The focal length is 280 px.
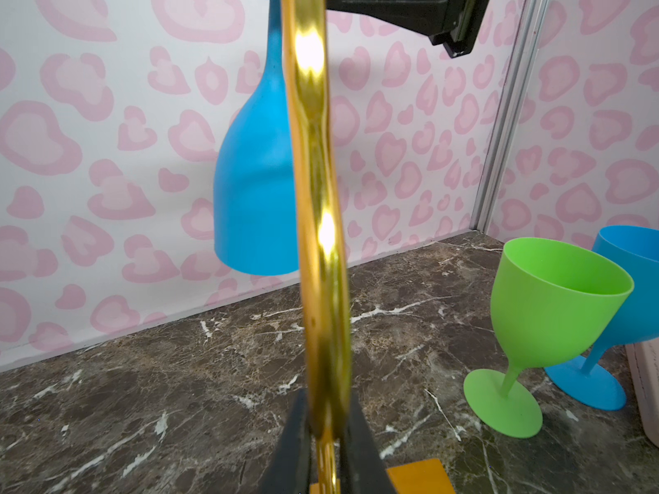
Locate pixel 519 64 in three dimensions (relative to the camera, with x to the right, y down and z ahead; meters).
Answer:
(0.385, -0.347, 0.571)

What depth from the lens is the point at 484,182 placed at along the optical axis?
0.681 metres

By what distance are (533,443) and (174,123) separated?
0.523 m

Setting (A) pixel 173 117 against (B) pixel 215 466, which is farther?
(A) pixel 173 117

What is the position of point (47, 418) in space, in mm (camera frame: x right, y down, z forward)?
(-297, 169, 285)

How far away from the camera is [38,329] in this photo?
36.5 cm

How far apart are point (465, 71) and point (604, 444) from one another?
0.563 metres

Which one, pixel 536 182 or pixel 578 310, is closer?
pixel 578 310

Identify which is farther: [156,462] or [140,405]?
[140,405]

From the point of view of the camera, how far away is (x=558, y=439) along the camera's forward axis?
0.276m

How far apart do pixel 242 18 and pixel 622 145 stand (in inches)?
25.29

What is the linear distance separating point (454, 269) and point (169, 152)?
504 mm

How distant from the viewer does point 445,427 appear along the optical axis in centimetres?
28.3

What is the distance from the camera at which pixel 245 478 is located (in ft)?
0.798

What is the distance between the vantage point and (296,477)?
0.198 feet

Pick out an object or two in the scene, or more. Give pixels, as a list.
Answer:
- wine glass rack [318,215]

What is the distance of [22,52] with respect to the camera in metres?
0.273

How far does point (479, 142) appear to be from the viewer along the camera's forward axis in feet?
2.073
